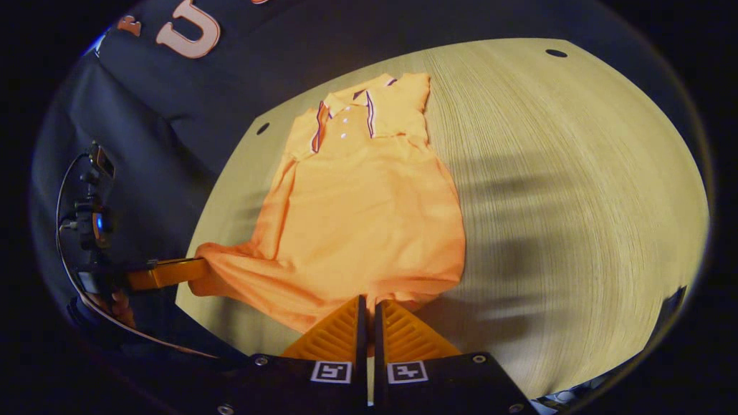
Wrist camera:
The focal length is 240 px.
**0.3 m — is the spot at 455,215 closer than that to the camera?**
Yep

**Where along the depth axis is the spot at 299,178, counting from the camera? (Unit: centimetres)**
34.0 cm

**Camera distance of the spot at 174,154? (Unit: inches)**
26.0 in

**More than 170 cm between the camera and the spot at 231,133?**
Nope

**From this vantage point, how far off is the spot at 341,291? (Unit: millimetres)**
210 mm

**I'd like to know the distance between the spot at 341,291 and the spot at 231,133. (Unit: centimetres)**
88.1 cm

